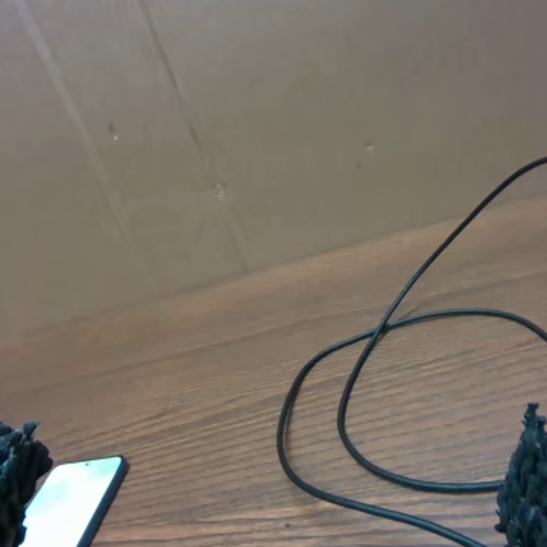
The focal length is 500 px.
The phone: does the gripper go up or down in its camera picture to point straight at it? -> down
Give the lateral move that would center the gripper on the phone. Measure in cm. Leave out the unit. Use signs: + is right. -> -15.7
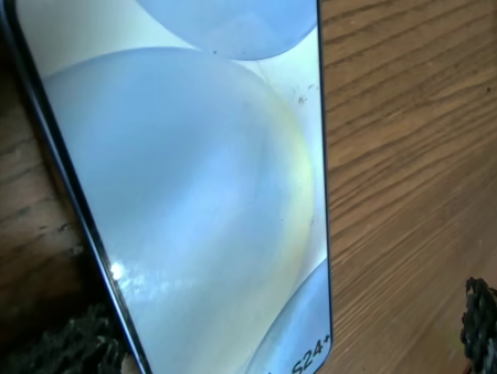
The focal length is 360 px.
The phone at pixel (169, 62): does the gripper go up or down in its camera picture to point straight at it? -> up
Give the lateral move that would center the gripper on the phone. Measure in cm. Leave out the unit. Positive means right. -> -2.7
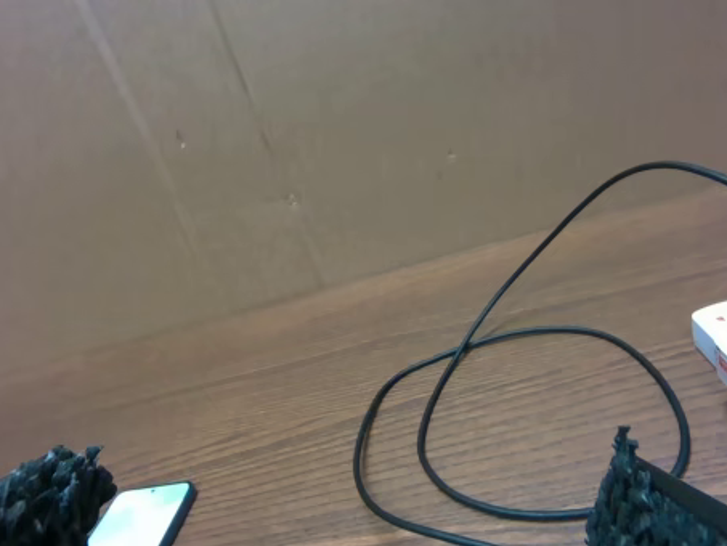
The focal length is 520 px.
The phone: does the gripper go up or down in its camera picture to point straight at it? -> down
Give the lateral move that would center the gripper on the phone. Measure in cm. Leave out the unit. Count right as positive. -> -15.7
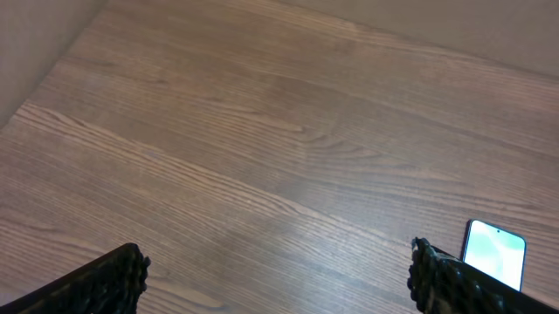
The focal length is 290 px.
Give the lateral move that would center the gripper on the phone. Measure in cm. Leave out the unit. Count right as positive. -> 29.5
